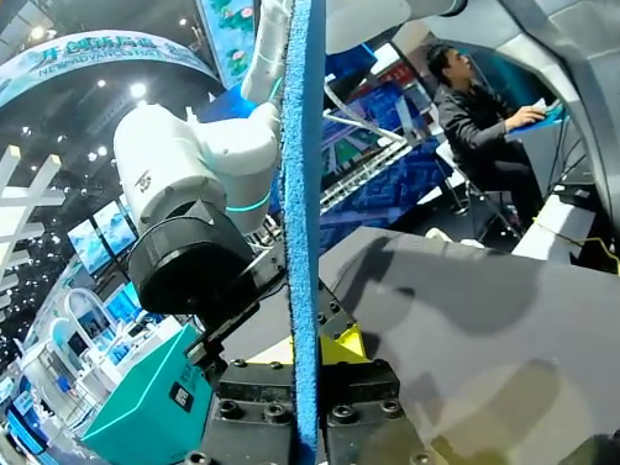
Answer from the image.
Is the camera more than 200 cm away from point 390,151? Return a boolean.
true

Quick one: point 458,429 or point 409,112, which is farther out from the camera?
point 409,112

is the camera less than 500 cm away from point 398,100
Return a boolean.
true

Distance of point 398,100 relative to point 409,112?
16.7 cm

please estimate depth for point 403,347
31.0 cm

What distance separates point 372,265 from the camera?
61.0 cm

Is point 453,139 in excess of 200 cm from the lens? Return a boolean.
false

